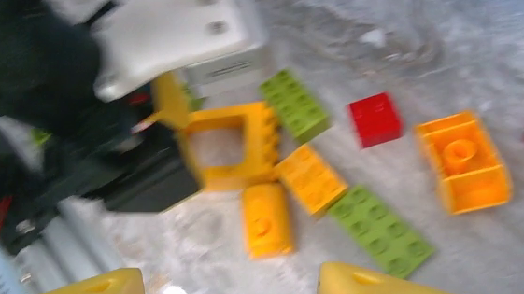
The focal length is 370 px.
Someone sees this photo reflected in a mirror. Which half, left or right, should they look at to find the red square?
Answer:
left
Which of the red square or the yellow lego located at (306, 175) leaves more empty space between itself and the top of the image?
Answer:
the yellow lego
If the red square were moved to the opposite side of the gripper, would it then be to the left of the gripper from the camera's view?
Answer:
yes
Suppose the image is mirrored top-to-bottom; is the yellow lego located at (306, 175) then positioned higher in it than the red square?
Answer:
yes
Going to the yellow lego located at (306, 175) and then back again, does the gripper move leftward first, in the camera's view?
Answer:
no
